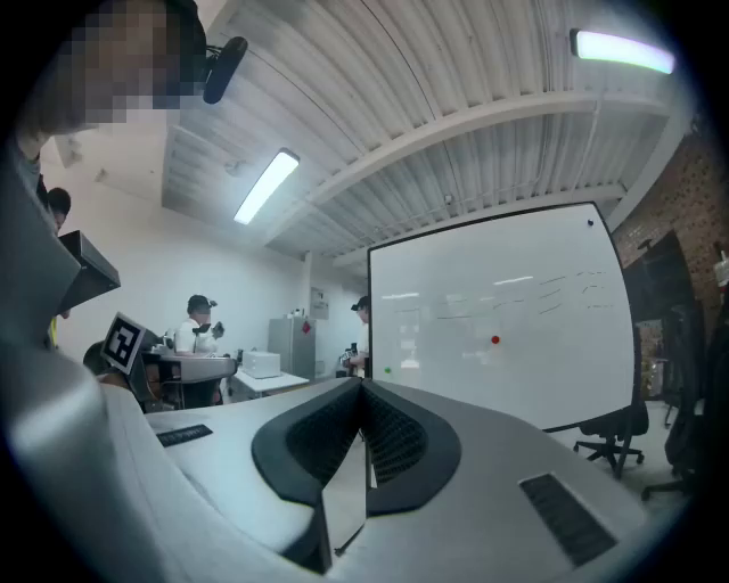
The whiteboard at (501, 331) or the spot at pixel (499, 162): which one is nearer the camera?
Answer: whiteboard at (501, 331)
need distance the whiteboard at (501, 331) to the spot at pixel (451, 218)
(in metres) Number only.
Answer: 2.62
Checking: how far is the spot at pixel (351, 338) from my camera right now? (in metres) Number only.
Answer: 4.13
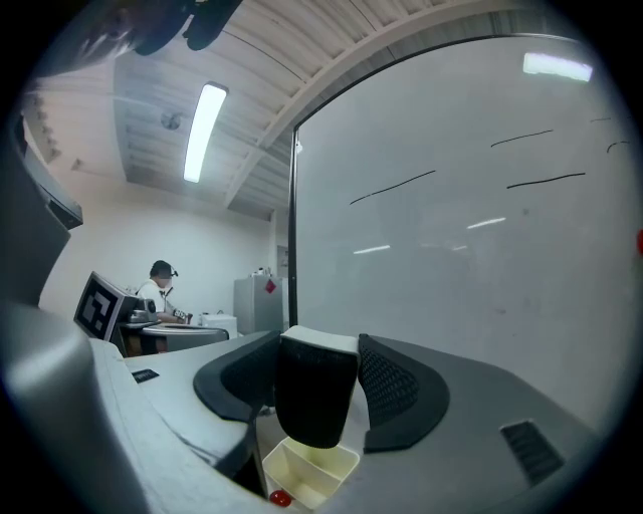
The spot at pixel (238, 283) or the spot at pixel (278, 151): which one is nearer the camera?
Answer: spot at pixel (278, 151)
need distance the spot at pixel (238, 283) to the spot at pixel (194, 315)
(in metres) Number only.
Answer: 0.90
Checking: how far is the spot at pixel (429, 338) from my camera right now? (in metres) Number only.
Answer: 0.13
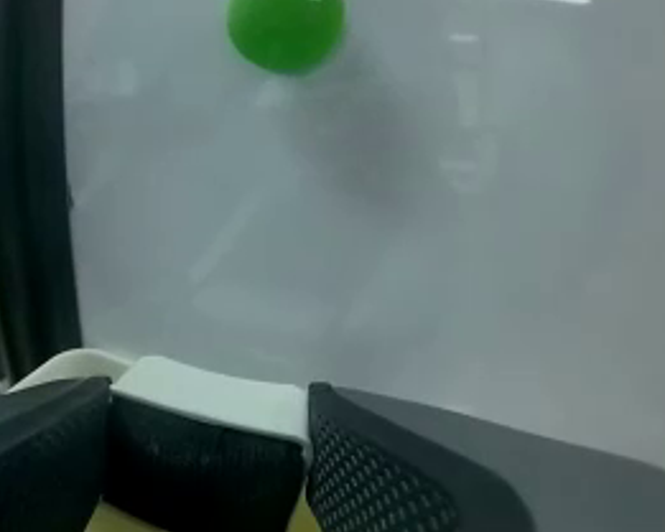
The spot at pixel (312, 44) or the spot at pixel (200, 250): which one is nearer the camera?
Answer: spot at pixel (312, 44)
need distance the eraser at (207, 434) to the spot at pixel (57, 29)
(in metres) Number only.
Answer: 0.13
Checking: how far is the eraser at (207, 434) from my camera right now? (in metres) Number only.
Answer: 0.09
